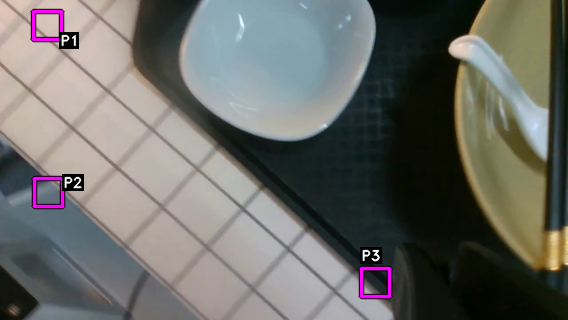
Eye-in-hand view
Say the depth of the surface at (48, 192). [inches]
About 12.9 inches.
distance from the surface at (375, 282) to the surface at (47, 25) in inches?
About 13.3 inches.
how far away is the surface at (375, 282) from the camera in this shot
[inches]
About 12.3 inches.
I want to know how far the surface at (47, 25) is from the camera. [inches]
About 13.2 inches.
